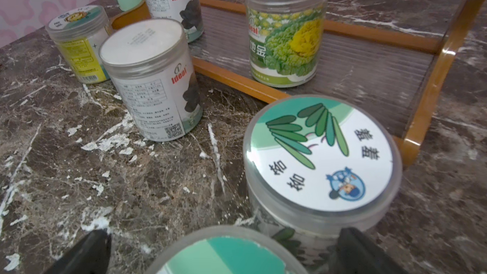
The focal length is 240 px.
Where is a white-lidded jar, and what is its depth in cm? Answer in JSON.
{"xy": [145, 57], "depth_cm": 20.9}
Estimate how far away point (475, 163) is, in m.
0.20
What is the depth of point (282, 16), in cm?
22.9
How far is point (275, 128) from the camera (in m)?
0.15
